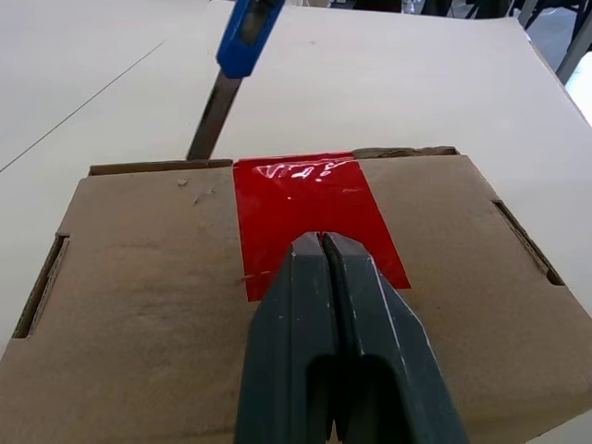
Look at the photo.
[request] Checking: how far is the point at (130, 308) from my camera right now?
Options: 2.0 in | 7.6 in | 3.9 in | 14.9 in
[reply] 3.9 in
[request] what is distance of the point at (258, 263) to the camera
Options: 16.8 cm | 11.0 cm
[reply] 11.0 cm
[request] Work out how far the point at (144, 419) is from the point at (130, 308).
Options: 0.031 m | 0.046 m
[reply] 0.031 m
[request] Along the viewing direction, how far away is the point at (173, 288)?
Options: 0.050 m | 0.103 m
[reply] 0.103 m
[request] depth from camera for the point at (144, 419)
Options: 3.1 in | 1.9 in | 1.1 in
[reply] 3.1 in
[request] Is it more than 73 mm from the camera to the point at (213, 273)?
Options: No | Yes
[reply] Yes
